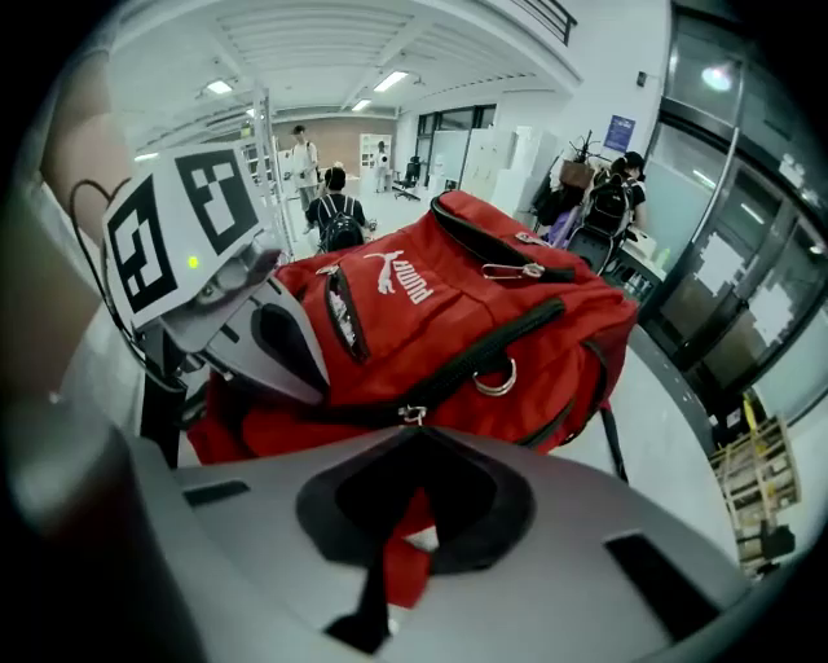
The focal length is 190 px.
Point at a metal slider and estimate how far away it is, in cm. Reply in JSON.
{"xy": [533, 269], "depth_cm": 13.4}
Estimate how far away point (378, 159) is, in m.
4.092
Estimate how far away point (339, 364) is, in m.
0.159
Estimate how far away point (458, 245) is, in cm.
19.6
